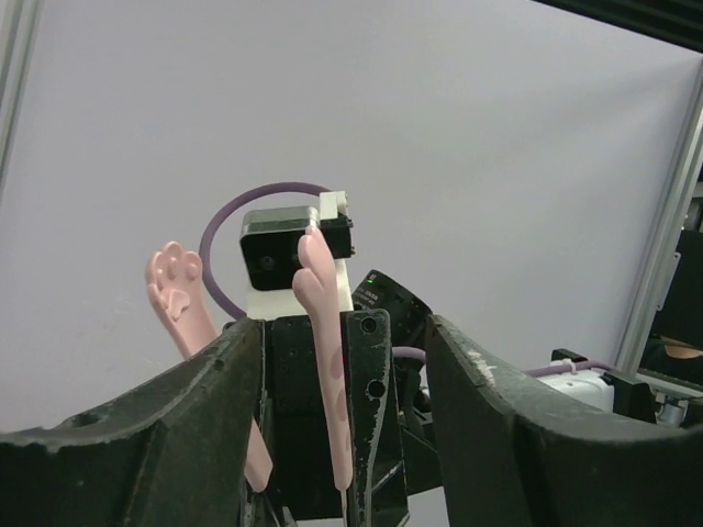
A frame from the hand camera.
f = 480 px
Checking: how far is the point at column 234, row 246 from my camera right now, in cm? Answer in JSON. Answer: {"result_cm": 72.7}
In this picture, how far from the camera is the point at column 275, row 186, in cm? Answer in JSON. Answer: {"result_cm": 71.8}
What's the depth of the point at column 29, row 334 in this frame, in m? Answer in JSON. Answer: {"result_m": 0.715}
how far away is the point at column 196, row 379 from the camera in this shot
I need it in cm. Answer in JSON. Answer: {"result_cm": 9.2}
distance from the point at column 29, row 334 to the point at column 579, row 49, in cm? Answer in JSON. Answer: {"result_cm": 95.2}
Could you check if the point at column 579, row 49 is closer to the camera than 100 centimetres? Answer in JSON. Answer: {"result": true}
